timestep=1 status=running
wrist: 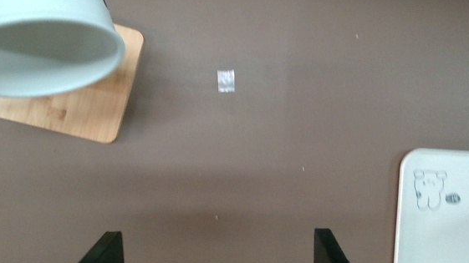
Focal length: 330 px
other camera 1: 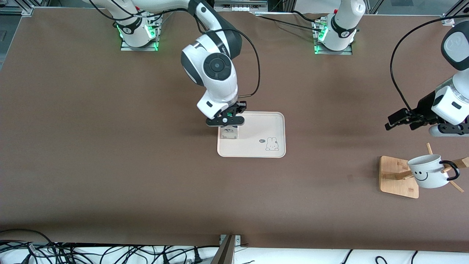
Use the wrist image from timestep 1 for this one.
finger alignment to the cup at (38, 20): left by 9.0 cm, up by 10.9 cm
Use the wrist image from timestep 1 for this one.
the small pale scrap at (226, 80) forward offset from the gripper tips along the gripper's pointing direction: 31.1 cm
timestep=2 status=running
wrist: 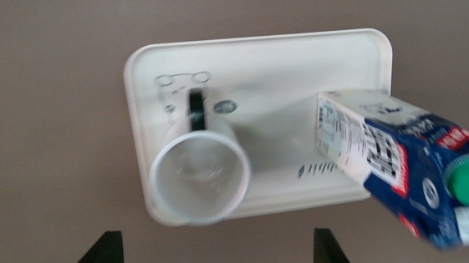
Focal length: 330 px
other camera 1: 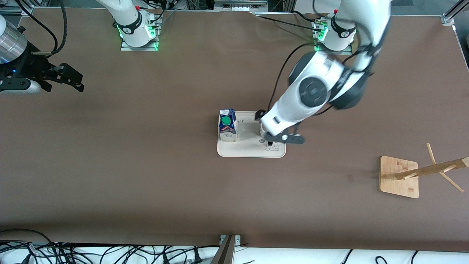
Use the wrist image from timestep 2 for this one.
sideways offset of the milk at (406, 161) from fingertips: right by 14.0 cm
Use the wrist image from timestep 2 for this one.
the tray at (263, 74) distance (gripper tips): 23.9 cm
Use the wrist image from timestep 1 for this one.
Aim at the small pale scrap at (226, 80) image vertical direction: up
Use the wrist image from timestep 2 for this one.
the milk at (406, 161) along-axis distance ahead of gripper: 9.2 cm
